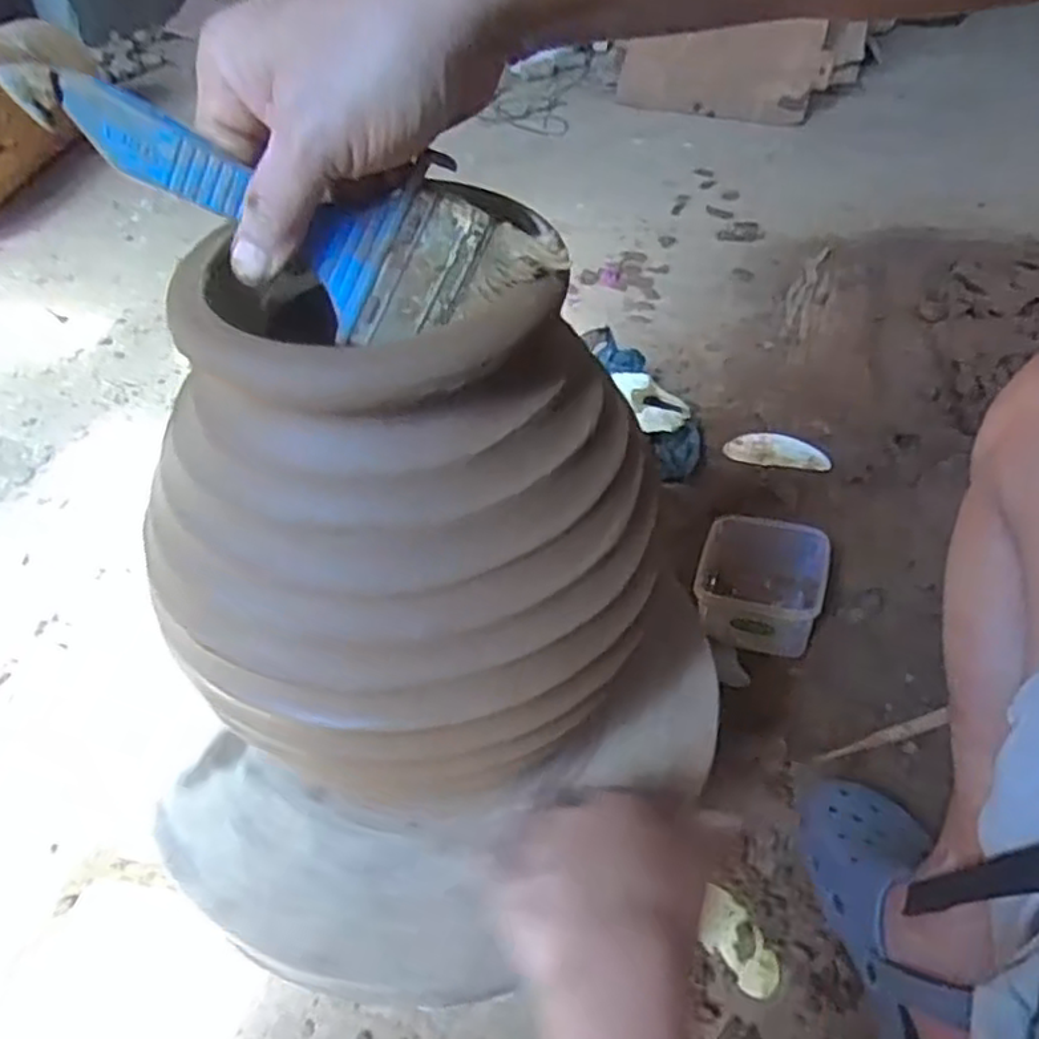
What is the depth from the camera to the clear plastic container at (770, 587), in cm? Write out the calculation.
Opposite edges: (773, 519), (748, 652)
Real span across the view ≈ 15.5 cm
Apparent span = sqrt((773 - 748)^2 + (652 - 519)^2) = 135 px
Focal length ≈ 830 px
Depth = focal length * real span / apparent span = 830 * 15.5 / 135 = 95.3 cm
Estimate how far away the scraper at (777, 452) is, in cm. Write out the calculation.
Opposite edges: (721, 448), (830, 459)
Real span across the view ≈ 15.6 cm
Apparent span = sqrt((830 - 721)^2 + (459 - 448)^2) = 110 px
Depth = focal length * real span / apparent span = 830 * 15.6 / 110 = 117.7 cm
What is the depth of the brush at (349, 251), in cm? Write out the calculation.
Opposite edges: (56, 77), (568, 264)
Real span across the view ≈ 21.3 cm
Apparent span = sqrt((568 - 56)^2 + (264 - 77)^2) = 545 px
Depth = focal length * real span / apparent span = 830 * 21.3 / 545 = 32.4 cm
